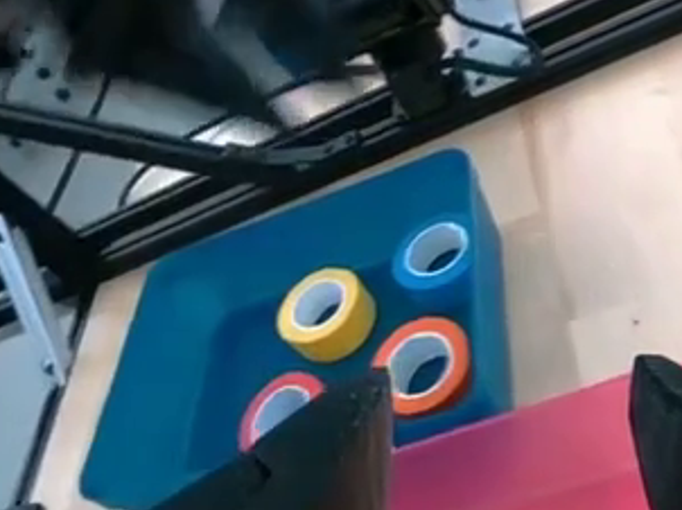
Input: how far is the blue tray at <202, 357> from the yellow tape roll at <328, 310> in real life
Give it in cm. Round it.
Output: 11
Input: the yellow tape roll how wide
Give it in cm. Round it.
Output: 6
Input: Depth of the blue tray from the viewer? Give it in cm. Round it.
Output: 53
